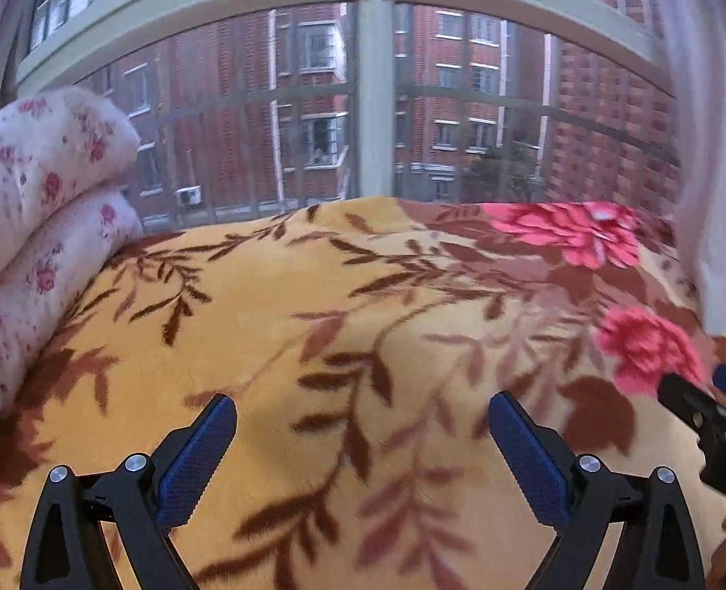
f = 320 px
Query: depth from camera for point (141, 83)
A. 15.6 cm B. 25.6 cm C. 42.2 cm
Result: C. 42.2 cm
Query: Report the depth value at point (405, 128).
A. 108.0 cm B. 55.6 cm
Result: B. 55.6 cm
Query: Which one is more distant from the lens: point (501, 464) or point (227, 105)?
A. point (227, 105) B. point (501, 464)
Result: A. point (227, 105)
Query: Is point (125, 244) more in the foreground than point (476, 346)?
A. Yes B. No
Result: B. No
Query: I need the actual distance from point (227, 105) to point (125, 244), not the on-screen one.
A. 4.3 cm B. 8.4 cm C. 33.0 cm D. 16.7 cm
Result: C. 33.0 cm
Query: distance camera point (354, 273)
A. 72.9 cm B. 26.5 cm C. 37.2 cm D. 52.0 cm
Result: C. 37.2 cm
